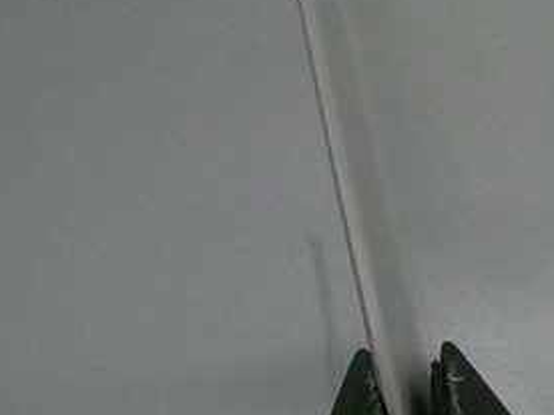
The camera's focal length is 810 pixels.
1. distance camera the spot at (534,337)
10.4 cm from the camera.
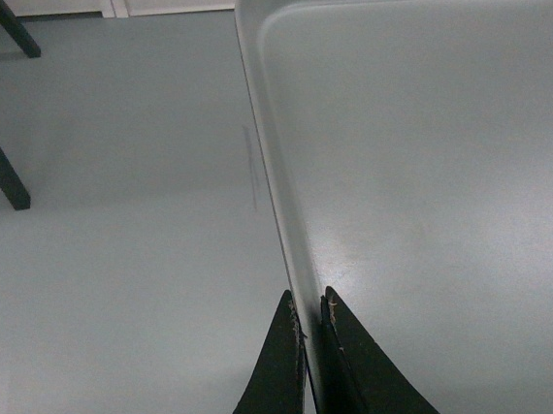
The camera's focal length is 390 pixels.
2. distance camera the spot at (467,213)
11.7 cm from the camera.
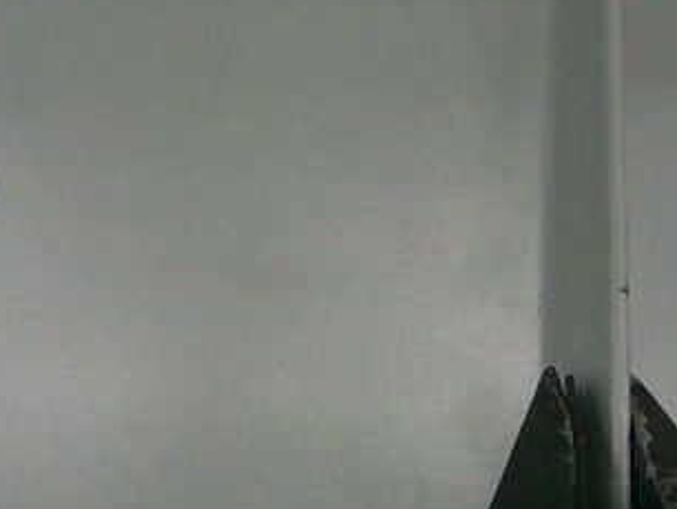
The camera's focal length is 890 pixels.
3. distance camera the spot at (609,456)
8.5 cm from the camera.
